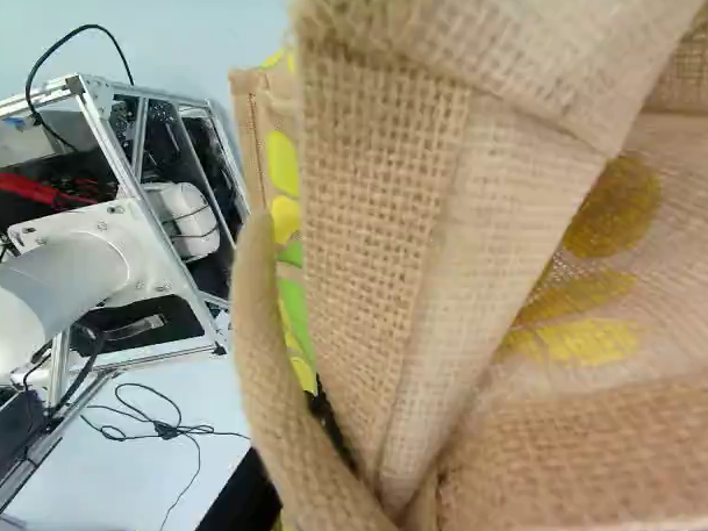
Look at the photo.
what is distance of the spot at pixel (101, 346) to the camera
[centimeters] 62.1 centimeters from the camera.
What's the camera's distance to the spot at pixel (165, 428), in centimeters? Approximately 149.9 centimeters.
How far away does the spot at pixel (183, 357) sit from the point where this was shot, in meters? It's roughly 0.641 meters from the lens.
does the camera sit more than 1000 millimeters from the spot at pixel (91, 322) No
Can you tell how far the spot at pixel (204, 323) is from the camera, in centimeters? Close to 60.9 centimeters.
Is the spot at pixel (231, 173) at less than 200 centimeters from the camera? Yes
